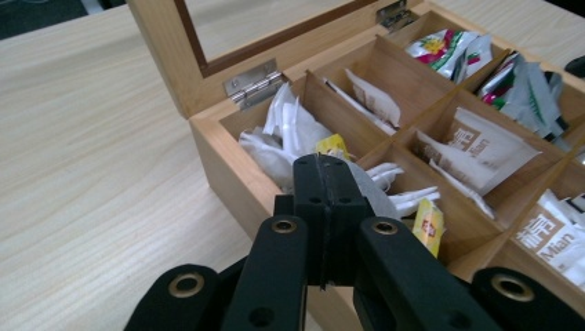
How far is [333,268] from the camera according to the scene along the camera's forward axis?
8.5 cm

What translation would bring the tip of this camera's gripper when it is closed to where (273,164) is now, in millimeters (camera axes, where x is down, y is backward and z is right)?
(-8, -40, -19)

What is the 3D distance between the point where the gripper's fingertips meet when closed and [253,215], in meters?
0.06

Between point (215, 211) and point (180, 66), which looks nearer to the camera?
point (180, 66)

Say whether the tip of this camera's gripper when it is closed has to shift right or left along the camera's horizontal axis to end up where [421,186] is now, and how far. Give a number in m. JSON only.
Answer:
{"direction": "right", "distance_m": 0.060}

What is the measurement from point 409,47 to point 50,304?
0.31 meters

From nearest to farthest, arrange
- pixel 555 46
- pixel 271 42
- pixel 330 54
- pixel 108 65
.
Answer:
pixel 271 42 < pixel 330 54 < pixel 108 65 < pixel 555 46

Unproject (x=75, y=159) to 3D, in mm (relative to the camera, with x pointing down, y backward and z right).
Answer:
(-5, -236, -172)

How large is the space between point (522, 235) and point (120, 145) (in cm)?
28.4

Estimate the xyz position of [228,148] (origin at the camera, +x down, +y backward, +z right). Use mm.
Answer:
(-9, -156, -33)

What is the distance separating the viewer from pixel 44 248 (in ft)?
0.64

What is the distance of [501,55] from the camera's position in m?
0.22

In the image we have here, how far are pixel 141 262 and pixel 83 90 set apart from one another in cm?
18.6

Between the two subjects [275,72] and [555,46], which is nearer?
[275,72]

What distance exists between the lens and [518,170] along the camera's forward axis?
0.607 ft

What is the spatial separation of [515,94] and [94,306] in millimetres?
294

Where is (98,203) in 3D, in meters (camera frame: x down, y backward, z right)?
(0.027, -0.215, -0.140)

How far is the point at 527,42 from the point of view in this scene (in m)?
0.36

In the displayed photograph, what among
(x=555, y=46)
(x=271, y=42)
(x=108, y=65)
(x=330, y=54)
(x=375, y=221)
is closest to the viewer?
(x=375, y=221)

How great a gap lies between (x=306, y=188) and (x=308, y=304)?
0.359 feet

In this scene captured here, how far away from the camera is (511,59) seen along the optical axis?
211 millimetres

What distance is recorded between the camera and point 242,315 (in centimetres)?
4.8

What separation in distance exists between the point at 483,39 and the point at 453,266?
170 millimetres

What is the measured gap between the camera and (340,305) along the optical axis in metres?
0.11

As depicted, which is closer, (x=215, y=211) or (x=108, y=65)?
(x=215, y=211)

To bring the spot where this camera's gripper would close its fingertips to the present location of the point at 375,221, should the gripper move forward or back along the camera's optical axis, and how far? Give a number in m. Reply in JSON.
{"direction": "back", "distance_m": 0.036}

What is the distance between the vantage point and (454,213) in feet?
0.50
